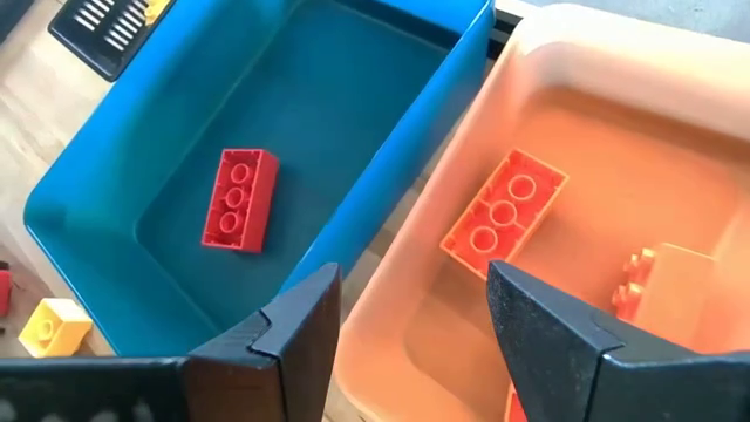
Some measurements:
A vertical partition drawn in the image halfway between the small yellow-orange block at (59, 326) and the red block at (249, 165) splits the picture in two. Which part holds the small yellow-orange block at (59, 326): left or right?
left
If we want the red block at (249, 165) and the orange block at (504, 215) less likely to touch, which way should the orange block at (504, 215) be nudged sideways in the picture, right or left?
right
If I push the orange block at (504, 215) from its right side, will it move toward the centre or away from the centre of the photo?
toward the centre
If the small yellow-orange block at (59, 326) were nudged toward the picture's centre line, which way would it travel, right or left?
right
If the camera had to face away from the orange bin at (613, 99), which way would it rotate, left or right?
left
